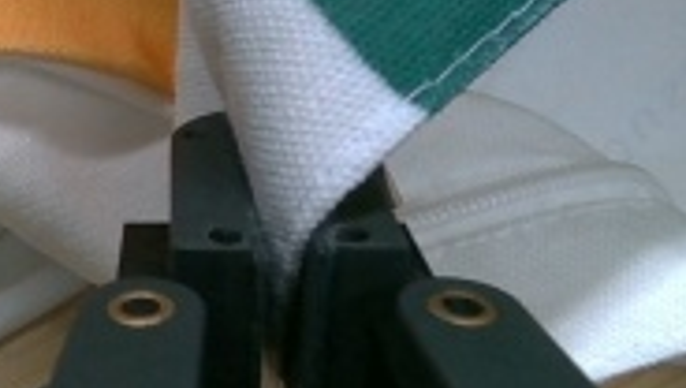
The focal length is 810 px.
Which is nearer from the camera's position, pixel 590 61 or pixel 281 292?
pixel 281 292

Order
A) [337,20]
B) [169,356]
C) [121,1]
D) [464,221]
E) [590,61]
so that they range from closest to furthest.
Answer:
[169,356], [337,20], [464,221], [121,1], [590,61]

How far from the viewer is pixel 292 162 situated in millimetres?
86

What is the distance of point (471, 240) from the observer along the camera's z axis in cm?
11.8

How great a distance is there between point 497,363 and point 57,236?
0.354 feet

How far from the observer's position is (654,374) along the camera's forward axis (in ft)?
0.70

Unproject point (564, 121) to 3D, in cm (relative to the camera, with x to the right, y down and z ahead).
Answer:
(6.0, -2.1, 24.1)

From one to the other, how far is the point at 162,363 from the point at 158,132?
106 millimetres

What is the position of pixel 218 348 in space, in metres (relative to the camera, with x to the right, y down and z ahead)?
(-0.013, 0.015, 0.081)

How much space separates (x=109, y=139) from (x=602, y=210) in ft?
0.29

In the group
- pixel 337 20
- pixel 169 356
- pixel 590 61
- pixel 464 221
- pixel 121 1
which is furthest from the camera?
pixel 590 61

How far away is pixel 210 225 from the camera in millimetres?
82

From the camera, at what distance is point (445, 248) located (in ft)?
0.39

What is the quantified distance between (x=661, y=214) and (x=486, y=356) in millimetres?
70

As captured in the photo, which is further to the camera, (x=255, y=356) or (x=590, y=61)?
(x=590, y=61)

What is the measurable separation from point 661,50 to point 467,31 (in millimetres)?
189

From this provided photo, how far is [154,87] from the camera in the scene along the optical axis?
0.16 metres

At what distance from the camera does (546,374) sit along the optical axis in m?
0.07

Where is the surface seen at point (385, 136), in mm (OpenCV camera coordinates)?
(4, -6, 86)

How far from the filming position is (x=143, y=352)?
0.215 feet

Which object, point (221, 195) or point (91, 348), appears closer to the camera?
point (91, 348)

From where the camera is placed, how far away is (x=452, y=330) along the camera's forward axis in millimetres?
73
